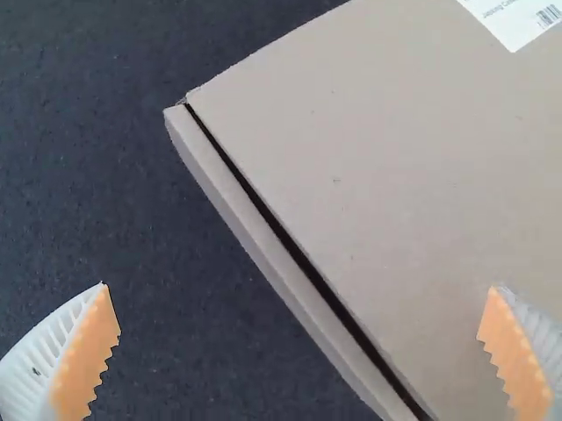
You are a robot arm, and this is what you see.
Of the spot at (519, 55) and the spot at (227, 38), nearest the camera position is the spot at (519, 55).
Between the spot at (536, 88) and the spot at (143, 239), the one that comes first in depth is the spot at (536, 88).
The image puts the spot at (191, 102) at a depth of 0.130m.
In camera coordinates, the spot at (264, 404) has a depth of 0.214m.
